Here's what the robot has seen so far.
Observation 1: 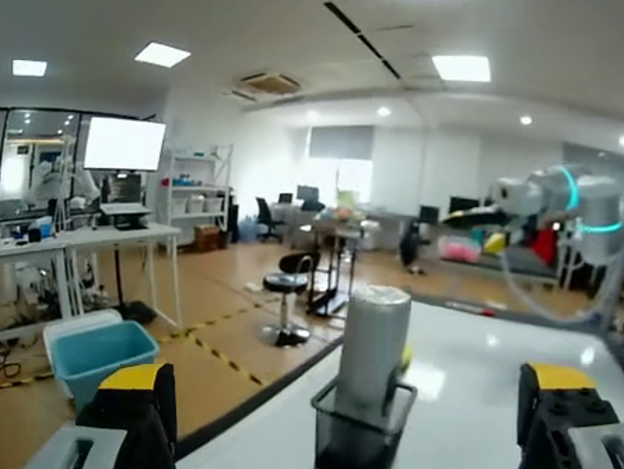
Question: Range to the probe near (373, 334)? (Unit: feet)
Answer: 0.7

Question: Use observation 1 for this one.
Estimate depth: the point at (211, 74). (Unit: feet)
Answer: 12.0

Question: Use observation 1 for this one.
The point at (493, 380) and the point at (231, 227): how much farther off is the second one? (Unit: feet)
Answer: 16.0

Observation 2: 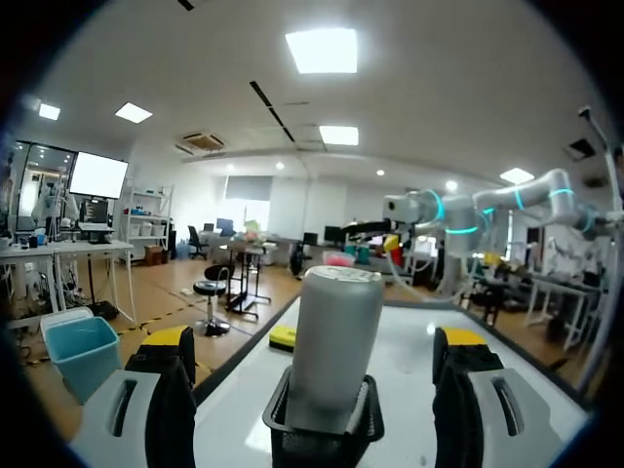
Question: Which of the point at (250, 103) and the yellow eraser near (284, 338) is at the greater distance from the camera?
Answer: point at (250, 103)

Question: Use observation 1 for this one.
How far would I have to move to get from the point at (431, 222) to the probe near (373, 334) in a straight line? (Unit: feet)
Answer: 16.2

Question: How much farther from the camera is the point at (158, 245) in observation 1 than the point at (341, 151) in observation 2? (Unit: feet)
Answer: 2.3

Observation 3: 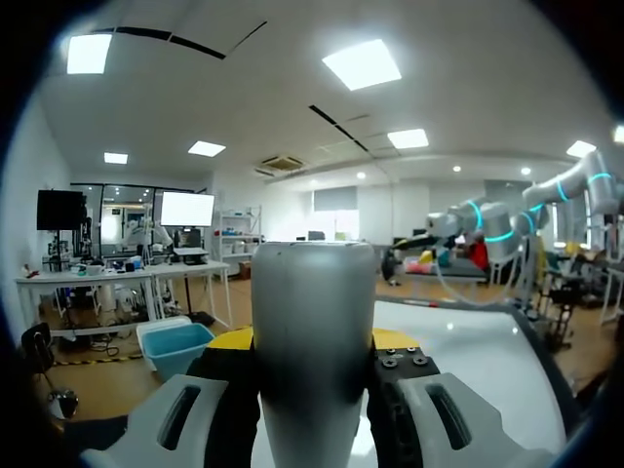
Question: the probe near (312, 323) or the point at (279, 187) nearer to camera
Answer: probe near (312, 323)

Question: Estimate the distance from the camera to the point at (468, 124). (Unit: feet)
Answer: 6.6

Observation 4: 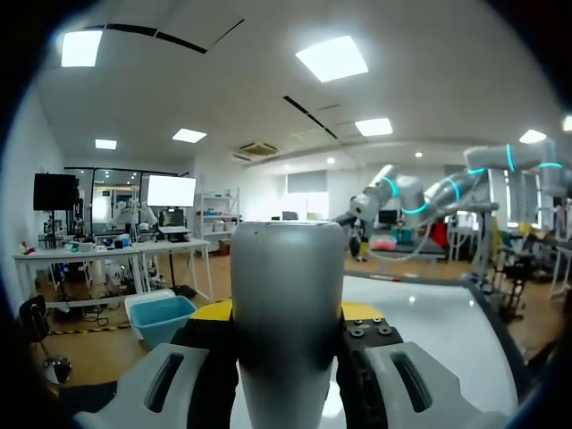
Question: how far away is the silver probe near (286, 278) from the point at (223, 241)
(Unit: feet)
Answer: 15.4

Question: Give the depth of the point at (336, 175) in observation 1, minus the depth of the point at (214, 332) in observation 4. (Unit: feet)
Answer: 18.8

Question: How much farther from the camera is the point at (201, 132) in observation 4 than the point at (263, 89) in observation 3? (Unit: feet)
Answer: 4.3

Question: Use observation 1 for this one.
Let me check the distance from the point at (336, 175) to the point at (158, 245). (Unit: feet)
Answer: 11.7

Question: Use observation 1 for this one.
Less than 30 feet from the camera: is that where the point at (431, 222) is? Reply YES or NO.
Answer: YES

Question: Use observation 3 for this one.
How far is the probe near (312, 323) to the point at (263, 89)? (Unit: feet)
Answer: 8.2

